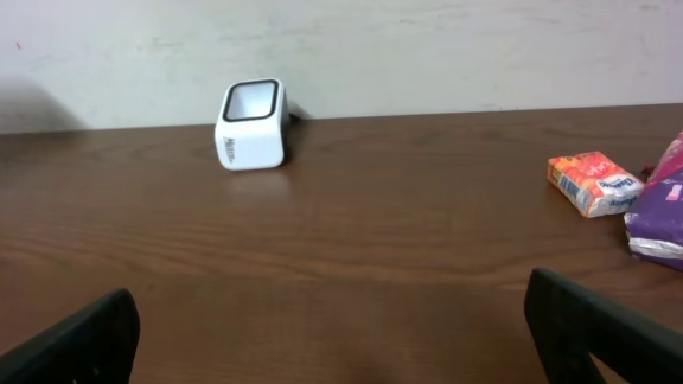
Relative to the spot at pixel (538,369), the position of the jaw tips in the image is higher.
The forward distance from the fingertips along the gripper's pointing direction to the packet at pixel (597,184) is 25 cm.
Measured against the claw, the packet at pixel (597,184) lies right.
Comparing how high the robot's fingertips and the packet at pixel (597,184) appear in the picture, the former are lower.
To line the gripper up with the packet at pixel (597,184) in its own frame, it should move 26 cm to the right and 9 cm down.
